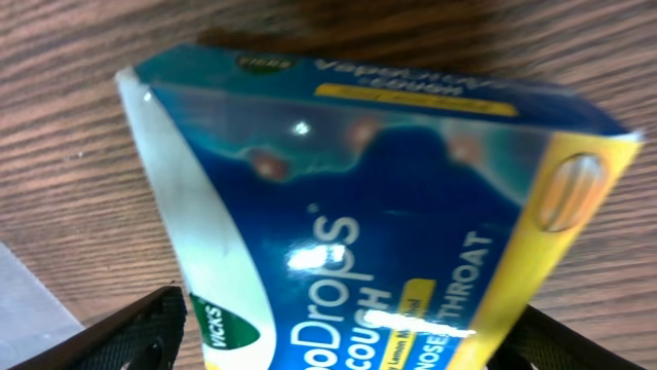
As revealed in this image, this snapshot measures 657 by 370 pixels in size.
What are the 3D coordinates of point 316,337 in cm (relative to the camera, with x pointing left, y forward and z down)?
(0.2, 7.2, 3.3)

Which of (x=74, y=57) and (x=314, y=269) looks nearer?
(x=314, y=269)

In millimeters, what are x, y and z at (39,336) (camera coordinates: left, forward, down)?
(138, 160, 74)

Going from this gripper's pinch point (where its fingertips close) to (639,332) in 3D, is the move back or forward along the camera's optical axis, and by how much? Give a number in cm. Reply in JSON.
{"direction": "forward", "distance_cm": 2.0}

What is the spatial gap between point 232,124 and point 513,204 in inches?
1.82

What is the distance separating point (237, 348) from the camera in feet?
0.253

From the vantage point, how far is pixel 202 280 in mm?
68

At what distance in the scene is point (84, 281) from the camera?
0.134 m

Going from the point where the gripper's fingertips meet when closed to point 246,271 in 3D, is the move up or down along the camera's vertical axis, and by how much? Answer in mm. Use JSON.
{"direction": "up", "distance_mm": 18}

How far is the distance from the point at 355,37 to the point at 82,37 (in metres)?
0.067

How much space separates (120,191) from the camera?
10.7 cm

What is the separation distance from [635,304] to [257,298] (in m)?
0.124

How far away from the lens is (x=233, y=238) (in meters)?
0.062

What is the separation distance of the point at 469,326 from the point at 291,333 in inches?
1.49

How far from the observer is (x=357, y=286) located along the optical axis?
0.211 feet

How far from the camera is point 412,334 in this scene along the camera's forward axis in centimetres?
7.2

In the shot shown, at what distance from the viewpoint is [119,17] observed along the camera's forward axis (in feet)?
0.255

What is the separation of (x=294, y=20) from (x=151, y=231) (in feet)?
0.281

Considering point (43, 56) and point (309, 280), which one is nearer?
point (309, 280)

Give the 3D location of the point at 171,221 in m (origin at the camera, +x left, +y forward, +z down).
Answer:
(0.029, 0.063, 0.007)

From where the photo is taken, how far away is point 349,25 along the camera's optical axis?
0.239 feet

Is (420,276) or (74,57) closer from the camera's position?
(420,276)

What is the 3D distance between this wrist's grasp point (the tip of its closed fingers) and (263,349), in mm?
24

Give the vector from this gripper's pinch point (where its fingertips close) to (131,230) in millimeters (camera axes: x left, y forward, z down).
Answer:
(67, 21, -18)

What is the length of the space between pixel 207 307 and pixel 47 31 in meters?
0.078
